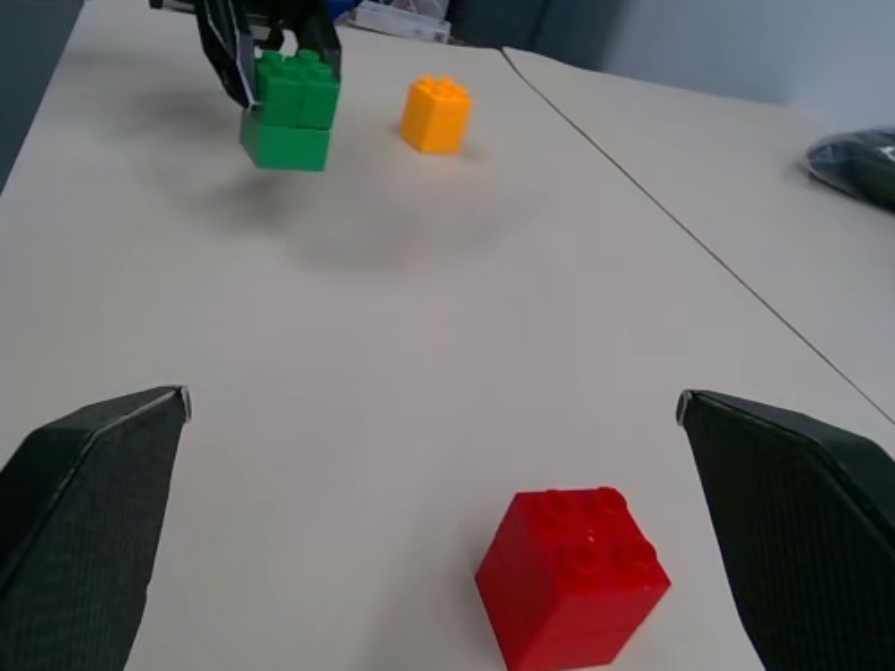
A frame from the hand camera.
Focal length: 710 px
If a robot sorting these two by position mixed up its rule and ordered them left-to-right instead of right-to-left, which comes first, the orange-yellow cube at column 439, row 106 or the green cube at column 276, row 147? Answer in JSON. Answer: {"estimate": "the green cube"}
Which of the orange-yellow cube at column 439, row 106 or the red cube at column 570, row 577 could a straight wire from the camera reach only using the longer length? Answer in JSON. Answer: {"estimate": "the orange-yellow cube"}
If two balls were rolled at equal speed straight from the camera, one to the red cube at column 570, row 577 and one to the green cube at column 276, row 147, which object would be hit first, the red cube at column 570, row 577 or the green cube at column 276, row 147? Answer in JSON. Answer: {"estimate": "the red cube"}
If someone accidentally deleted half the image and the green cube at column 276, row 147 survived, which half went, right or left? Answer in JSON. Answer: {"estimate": "right"}
